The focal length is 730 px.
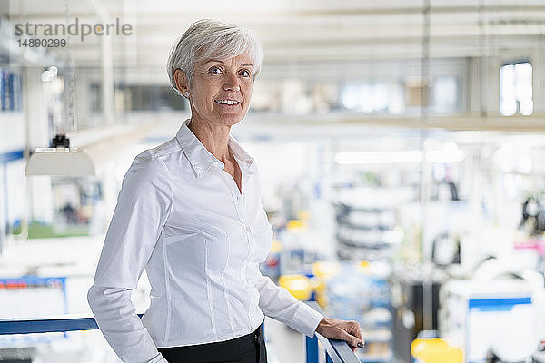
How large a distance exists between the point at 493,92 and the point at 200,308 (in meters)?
10.8

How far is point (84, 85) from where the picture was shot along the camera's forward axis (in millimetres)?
4602

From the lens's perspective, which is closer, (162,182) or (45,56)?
(162,182)

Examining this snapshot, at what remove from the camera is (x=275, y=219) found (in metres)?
12.2

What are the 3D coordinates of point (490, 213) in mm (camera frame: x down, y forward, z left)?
(419, 9477, -2835)

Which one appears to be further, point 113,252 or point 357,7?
point 357,7

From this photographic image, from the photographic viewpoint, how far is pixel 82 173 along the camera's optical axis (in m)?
2.04

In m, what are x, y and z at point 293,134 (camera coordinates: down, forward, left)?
(-0.76, 11.83, -0.35)

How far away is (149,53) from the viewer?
572 centimetres

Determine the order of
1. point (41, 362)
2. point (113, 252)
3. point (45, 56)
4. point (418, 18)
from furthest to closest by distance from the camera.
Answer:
point (418, 18) → point (45, 56) → point (41, 362) → point (113, 252)

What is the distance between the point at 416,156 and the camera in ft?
37.3

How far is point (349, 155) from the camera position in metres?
12.2

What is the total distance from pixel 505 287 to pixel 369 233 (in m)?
5.34

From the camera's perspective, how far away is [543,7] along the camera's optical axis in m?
7.41

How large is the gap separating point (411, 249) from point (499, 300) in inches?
127

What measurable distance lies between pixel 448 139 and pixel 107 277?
8470mm

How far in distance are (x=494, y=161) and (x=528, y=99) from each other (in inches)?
42.7

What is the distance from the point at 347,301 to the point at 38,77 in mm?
6146

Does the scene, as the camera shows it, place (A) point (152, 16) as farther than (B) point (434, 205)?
No

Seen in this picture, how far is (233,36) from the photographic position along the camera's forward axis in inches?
53.6

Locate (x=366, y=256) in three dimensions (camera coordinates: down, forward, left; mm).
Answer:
(1200, 11688, -1505)

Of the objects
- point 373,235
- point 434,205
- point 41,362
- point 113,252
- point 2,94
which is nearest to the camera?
point 113,252

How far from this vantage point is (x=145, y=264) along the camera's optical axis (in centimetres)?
135
